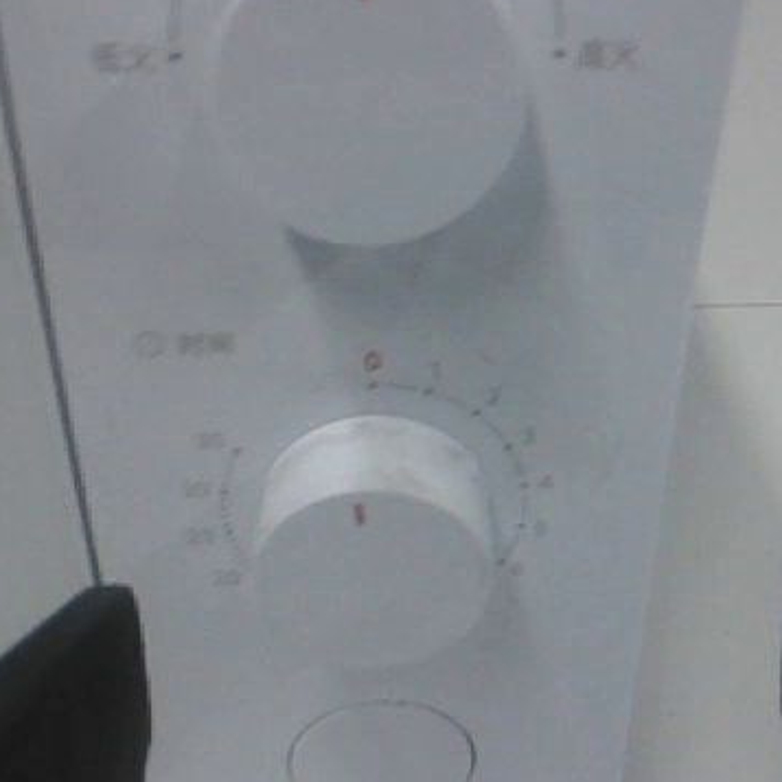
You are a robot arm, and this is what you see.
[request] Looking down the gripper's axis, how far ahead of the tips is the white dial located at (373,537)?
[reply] 4.4 centimeters
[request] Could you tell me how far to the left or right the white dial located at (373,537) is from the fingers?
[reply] Left by 1.5 centimeters
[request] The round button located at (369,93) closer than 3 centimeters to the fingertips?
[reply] No
